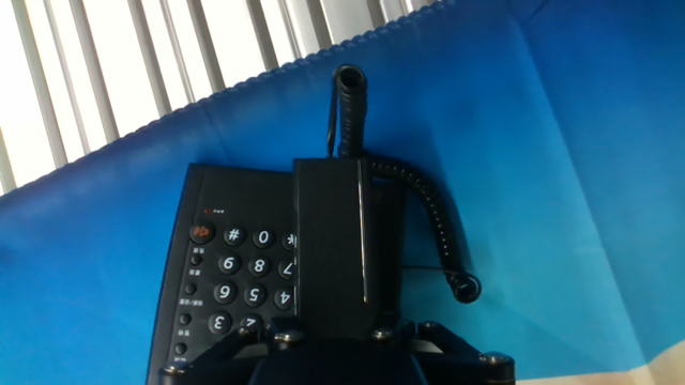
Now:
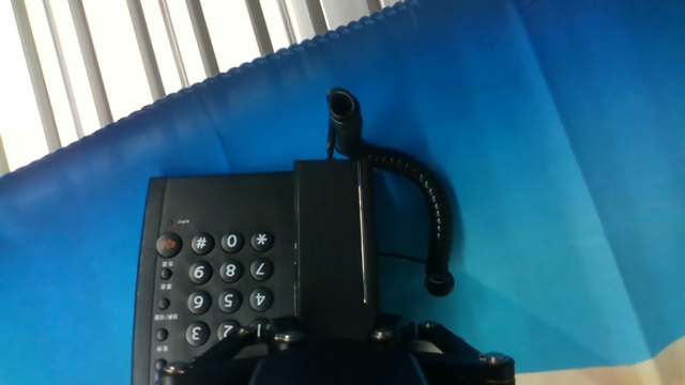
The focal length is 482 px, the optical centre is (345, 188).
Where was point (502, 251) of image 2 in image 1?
[502, 261]
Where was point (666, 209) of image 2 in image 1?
[662, 219]
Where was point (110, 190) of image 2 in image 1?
[119, 202]
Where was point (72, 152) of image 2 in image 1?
[80, 166]
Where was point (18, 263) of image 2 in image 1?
[30, 273]
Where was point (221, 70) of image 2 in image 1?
[226, 84]
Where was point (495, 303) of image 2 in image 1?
[495, 311]
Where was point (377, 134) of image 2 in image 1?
[381, 146]
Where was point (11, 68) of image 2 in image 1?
[18, 81]
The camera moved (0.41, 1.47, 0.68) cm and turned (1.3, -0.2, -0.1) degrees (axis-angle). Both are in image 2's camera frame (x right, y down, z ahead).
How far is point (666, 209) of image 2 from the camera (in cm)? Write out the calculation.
In image 1: (662, 219)
Lens distortion: small
Without the rotation = (662, 219) rotated by (-1.3, 0.2, 0.1) degrees = (665, 231)
Parallax in y = 231 - 209 = 22 px
Pixels from centre = 231 - 188 = 43 px
Depth = (focal length * move down - pixels from centre * move ahead) / parallax = (482 * 1.47 - 43 * 0.68) / 22 = (708.54 - 29.24) / 22 = 679.3 / 22 = 30.9 cm
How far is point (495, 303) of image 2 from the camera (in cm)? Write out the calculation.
In image 1: (495, 311)
Lens distortion: small
Without the rotation = (495, 311) rotated by (-1.3, 0.2, 0.1) degrees = (498, 323)
Parallax in y = 323 - 303 = 20 px
Pixels from centre = 323 - 188 = 135 px
Depth = (focal length * move down - pixels from centre * move ahead) / parallax = (482 * 1.47 - 135 * 0.68) / 20 = (708.54 - 91.8) / 20 = 616.74 / 20 = 30.8 cm
